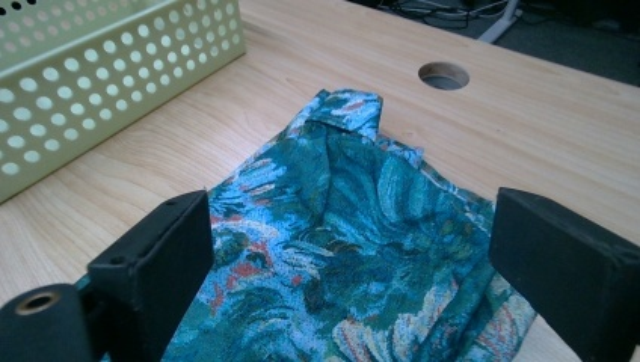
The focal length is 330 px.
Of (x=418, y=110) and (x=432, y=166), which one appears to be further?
(x=418, y=110)

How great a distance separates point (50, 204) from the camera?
0.806ft

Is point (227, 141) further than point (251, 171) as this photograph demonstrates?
Yes

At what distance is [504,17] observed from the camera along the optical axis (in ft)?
5.32

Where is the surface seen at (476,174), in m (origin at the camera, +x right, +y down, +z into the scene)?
(0.119, -0.005, 0.249)

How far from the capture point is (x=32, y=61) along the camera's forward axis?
21.7 cm

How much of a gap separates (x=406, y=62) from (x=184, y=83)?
8.96 inches

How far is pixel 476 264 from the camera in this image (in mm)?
166

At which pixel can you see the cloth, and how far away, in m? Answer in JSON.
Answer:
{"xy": [340, 242], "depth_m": 0.199}

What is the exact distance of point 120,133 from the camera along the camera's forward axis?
0.957ft

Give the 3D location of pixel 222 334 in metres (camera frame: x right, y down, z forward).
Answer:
(-0.051, 0.080, 0.171)

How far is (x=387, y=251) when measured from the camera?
196 millimetres

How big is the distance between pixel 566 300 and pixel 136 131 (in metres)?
0.32

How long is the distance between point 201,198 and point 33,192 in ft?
0.83

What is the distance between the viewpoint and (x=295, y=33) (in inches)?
15.44

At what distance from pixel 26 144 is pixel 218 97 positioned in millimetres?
151

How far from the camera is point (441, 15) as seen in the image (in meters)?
1.77

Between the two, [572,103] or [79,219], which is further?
[572,103]
